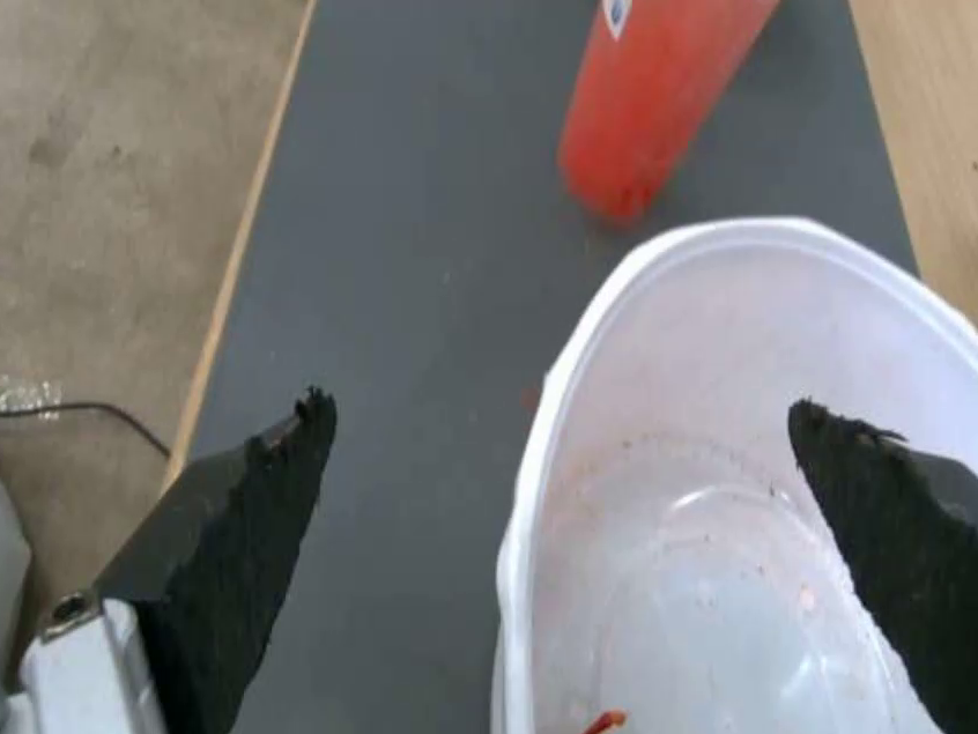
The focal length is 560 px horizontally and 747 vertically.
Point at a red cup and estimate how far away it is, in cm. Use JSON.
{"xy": [660, 93], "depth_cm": 24.2}
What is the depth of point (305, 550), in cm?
20.1
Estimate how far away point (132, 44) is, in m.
1.11
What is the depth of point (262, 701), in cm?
18.1
